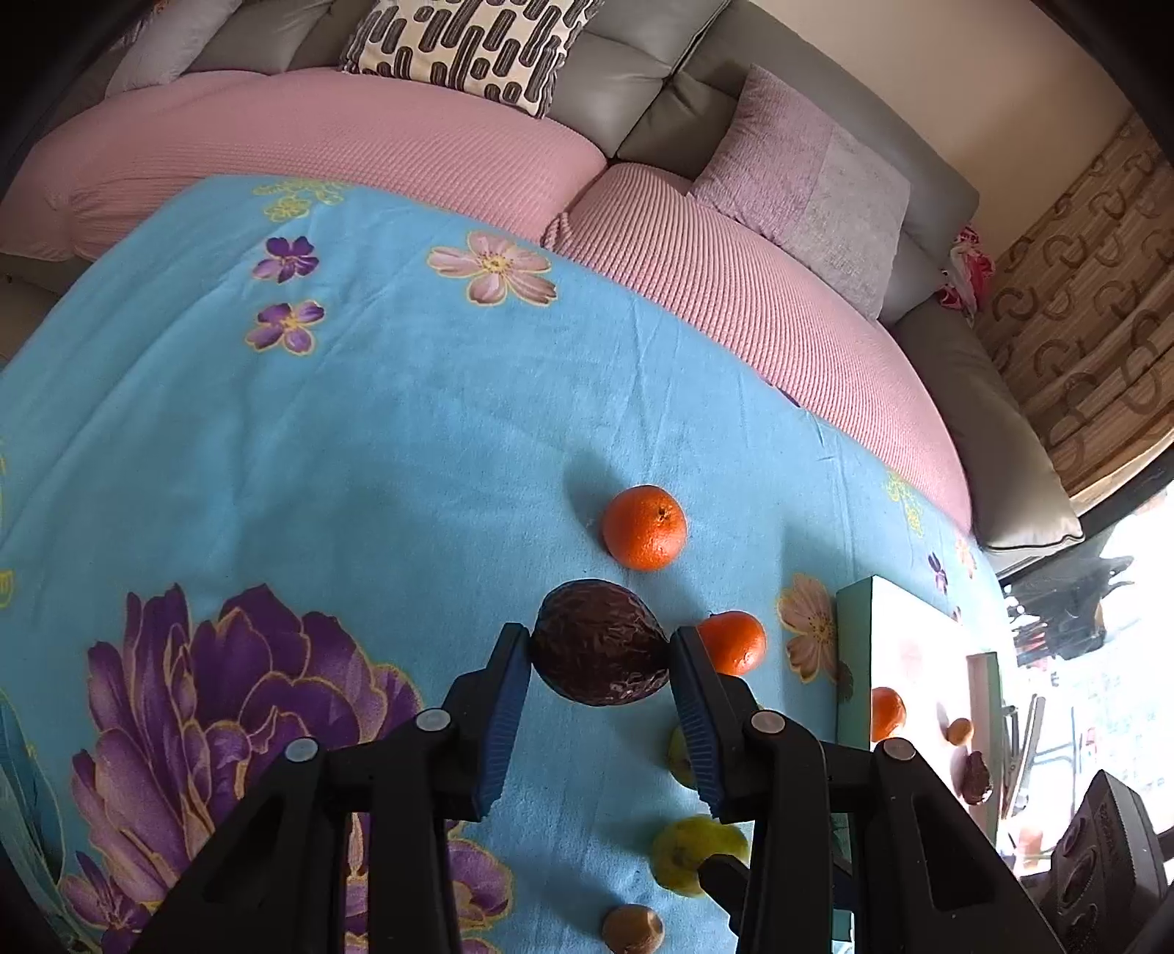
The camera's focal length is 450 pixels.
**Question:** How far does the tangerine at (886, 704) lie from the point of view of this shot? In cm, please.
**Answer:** 20.9 cm.

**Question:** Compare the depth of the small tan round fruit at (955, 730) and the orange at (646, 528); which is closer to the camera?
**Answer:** The orange is the nearer one.

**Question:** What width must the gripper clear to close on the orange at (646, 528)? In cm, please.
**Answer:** My estimate is 3.8 cm.

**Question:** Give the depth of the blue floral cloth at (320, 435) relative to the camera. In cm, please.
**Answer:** Maybe 16.3 cm.

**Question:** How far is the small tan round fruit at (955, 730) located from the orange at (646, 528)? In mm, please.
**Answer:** approx 340 mm

